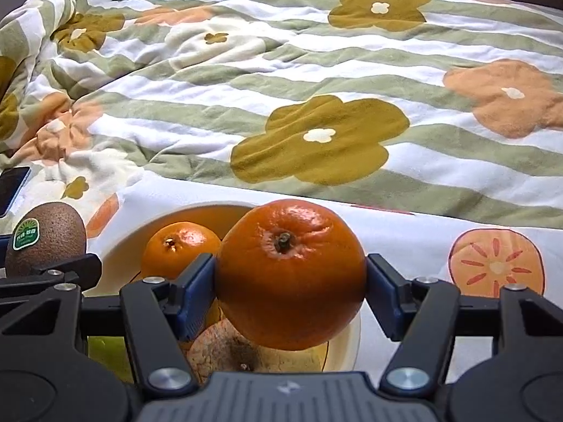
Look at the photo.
The breadth of the big round orange at [288, 266] is about 1.9 inches.
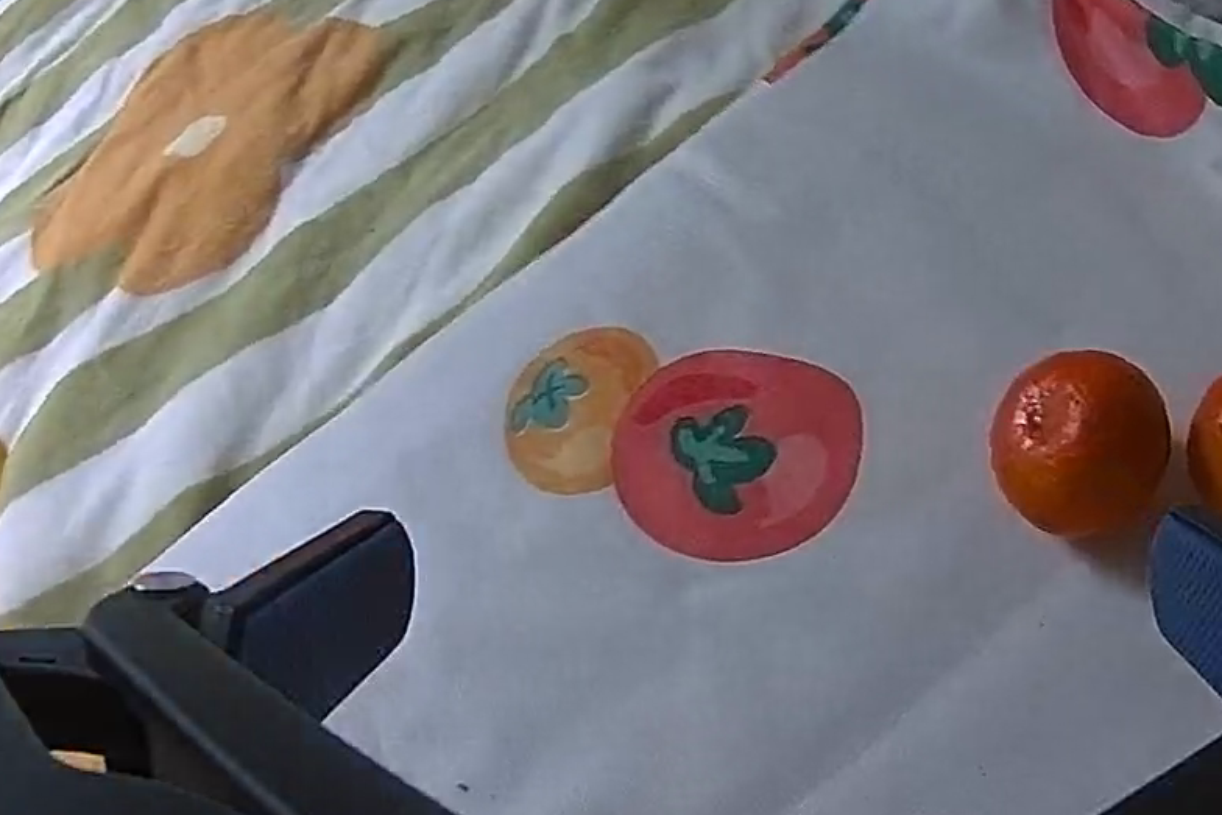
The breadth of the red tomato at [736, 452] is about 2.4 inches.
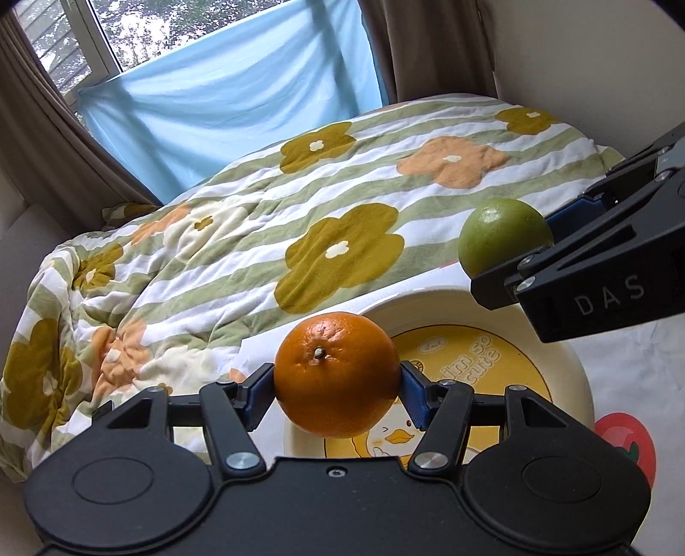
The breadth of the orange at [336, 365] is about 2.1 inches.
